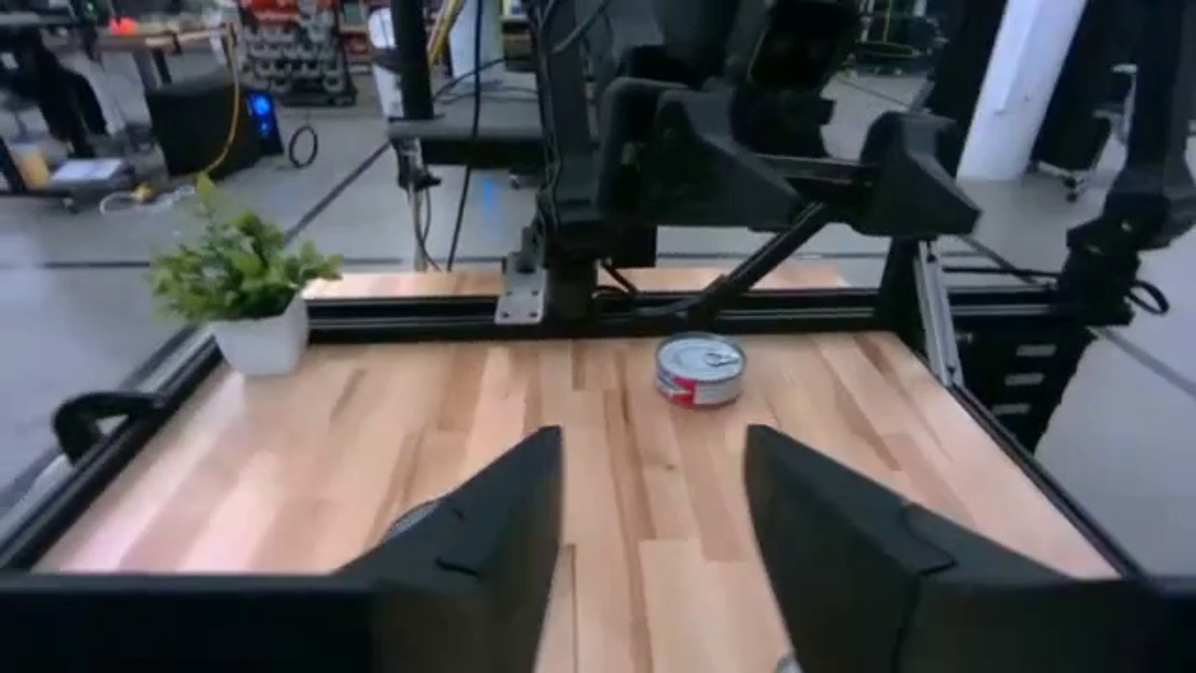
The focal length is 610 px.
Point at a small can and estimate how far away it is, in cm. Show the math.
Position in the image: (699, 357)
Edges: (658, 370), (742, 370)
Size in the image = 742 - 658 = 84 px
Physical size ≈ 7.7 cm
Distance = focal length · physical size / size in the image = 610 · 7.7 / 84 = 55.9 cm
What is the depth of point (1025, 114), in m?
3.420
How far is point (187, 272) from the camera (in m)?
0.513
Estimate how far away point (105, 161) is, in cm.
383.8
